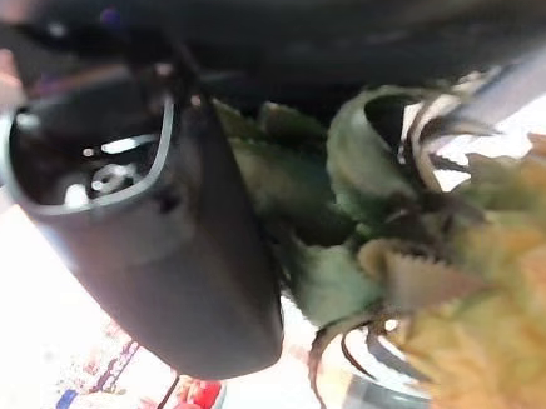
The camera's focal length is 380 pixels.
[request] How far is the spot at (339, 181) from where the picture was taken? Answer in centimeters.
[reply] roughly 7.7 cm
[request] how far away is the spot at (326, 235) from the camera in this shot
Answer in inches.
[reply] roughly 3.4 in
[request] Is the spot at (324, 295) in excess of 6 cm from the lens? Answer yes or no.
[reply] yes
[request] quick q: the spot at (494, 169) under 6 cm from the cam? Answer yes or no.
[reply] no
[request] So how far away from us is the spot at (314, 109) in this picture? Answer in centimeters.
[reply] roughly 7.9 cm
